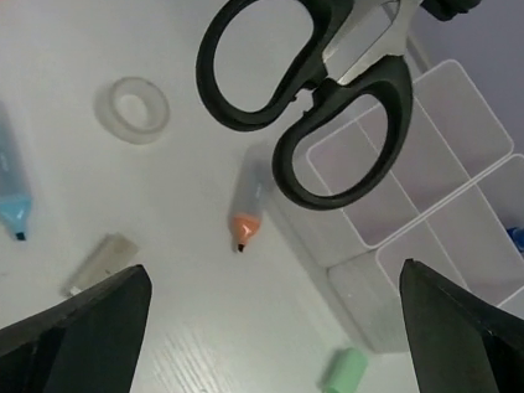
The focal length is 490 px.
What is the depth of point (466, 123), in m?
0.43
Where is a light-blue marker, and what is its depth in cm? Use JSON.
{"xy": [6, 189], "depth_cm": 32.1}
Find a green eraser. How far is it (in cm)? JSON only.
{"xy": [347, 368], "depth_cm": 39.6}
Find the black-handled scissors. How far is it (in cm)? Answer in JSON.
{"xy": [336, 8], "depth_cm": 12.7}
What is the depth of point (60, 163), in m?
0.36
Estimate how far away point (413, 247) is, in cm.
40.8
